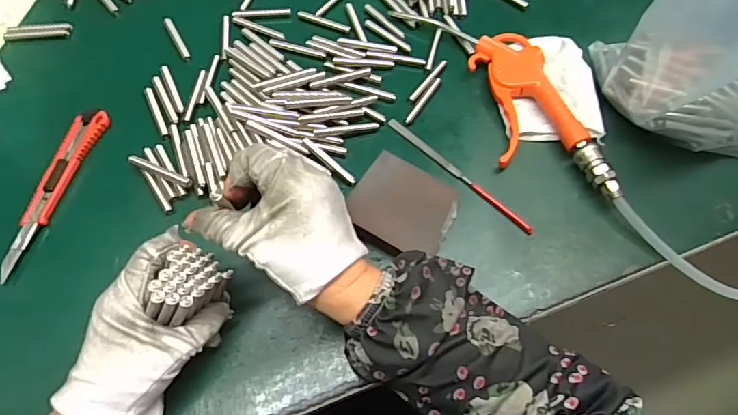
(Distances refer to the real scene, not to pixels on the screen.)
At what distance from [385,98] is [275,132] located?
0.107m

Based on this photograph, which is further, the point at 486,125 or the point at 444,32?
the point at 444,32

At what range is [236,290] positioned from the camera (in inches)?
15.41

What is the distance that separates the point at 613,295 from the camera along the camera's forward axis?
49.83 inches

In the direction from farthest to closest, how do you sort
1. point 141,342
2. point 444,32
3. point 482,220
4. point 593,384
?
point 444,32, point 482,220, point 141,342, point 593,384

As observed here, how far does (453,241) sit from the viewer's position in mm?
397

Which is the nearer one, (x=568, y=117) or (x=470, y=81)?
(x=568, y=117)

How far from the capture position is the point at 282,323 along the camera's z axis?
1.243 feet

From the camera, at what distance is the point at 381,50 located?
479mm

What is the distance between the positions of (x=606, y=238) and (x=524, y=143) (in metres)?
0.108

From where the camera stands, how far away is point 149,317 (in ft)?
1.069

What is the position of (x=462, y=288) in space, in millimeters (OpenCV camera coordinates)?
(64, 55, 328)

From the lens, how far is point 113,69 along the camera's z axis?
0.488 metres

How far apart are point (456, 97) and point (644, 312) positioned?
1.064 metres

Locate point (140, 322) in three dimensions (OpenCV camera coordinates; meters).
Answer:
(-0.140, 0.071, 0.322)

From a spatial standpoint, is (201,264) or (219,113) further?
(219,113)

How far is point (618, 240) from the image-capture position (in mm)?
390

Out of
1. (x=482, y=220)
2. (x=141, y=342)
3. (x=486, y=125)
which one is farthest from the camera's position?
(x=486, y=125)

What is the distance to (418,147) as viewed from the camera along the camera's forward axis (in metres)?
0.432

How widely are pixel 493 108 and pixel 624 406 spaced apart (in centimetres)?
27.2

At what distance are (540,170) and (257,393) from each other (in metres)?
0.287

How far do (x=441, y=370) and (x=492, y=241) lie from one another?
0.429ft

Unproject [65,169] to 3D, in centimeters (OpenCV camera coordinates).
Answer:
(-25.5, -3.3, 43.8)
